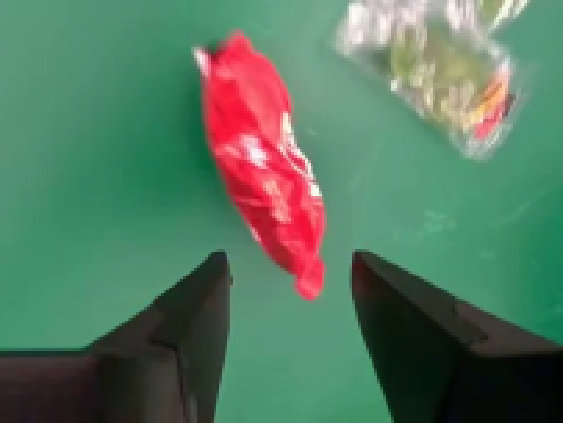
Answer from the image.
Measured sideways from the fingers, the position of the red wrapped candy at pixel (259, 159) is 0.3 inches to the left.
